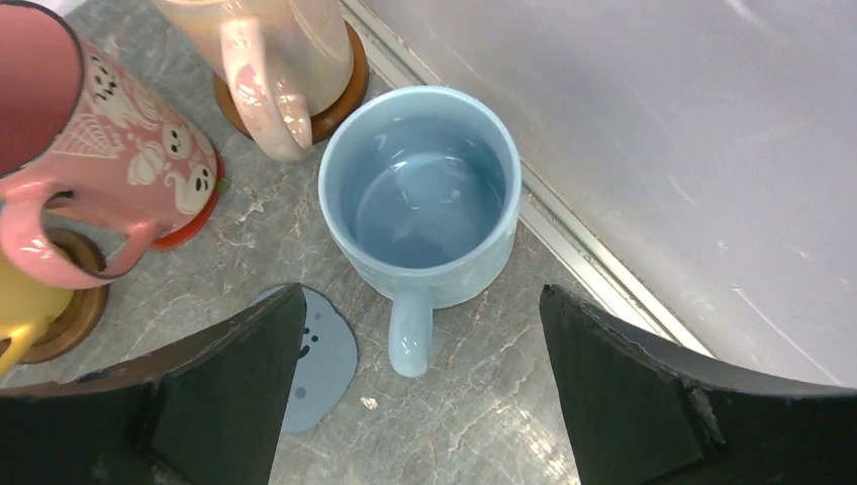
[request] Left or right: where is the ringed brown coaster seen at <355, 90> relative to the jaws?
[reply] left
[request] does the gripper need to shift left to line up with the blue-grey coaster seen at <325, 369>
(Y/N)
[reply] Y
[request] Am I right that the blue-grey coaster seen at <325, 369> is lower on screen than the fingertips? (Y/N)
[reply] Y
